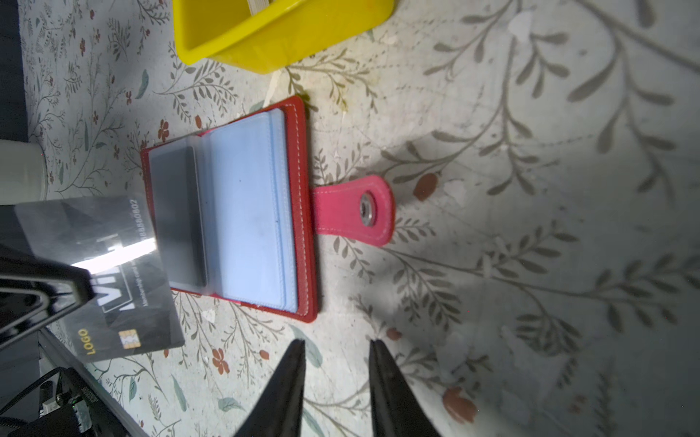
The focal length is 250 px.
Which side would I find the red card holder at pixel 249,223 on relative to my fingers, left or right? left
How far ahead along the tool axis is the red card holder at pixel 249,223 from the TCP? 0.055 meters
